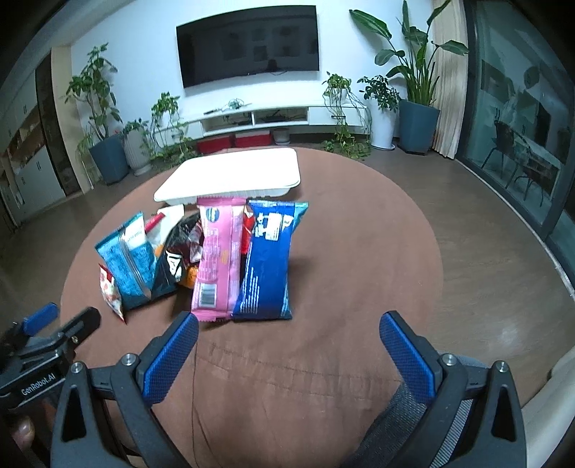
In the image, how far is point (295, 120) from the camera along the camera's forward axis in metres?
1.689

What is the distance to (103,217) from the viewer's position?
1.251ft

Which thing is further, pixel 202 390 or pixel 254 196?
pixel 254 196

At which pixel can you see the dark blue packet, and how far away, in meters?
(268,262), 0.179 meters

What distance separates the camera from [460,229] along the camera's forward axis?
975 millimetres

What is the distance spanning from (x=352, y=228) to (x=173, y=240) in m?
0.221

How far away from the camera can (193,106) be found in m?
1.630

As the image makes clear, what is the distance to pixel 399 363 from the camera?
0.078m

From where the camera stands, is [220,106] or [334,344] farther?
[220,106]

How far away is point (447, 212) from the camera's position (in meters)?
1.089

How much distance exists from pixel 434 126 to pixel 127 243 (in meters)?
2.264

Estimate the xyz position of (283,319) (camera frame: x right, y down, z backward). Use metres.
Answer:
(-0.005, 0.063, -0.197)

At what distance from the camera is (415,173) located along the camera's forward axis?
144.0cm

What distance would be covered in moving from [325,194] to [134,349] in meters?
0.346

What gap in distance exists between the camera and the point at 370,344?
0.171 metres

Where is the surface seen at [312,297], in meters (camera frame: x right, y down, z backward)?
(0.023, 0.046, -0.213)

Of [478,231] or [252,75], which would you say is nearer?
[478,231]

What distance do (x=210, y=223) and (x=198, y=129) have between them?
1.924 metres
